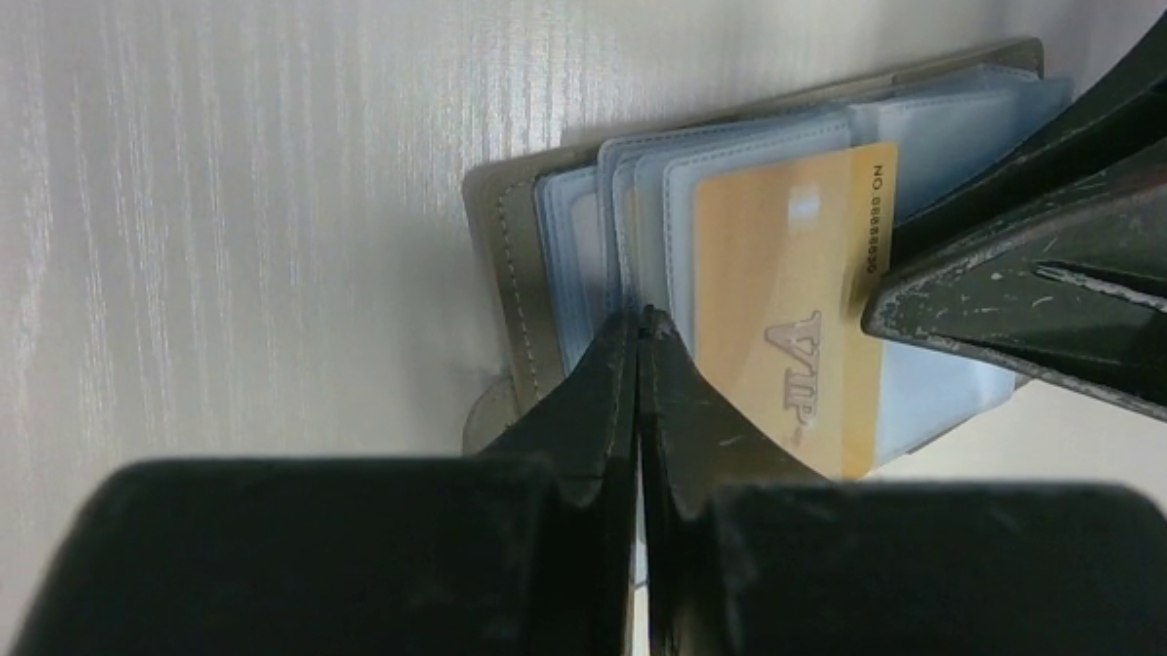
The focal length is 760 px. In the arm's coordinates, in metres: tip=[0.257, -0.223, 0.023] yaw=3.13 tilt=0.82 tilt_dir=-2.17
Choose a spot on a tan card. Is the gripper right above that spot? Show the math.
Tan card: pixel (791, 235)
Going straight down, the gripper lands at: (611, 312)
Offset right in the image ≈ 0.032 m
Offset up in the image ≈ 0.016 m
Image right, in the arm's axes = (cos(yaw), sin(yaw)) = (cos(3.13), sin(3.13)) = (-1.000, 0.012)
Image up, in the arm's axes = (-sin(yaw), cos(yaw)) = (-0.012, -1.000)
Move = offset right × image right + offset up × image up = 0.032 × (-1.000, 0.012) + 0.016 × (-0.012, -1.000) = (-0.032, -0.016) m
New position = tip + move = (0.257, -0.223) + (-0.032, -0.016) = (0.225, -0.239) m
Distance to move = √((-0.032)² + (-0.016)²) = 0.036 m
Lined up (within 0.02 m)? 0.036 ≥ 0.02, so no
